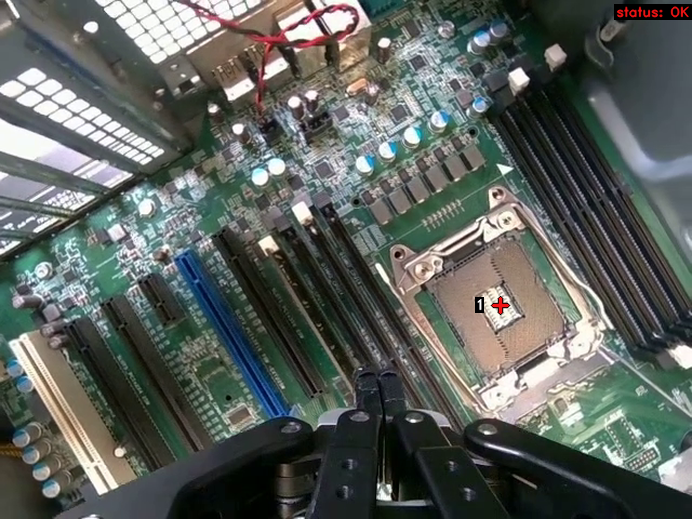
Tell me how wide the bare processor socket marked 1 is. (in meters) 0.078
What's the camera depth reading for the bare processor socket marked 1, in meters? 0.206
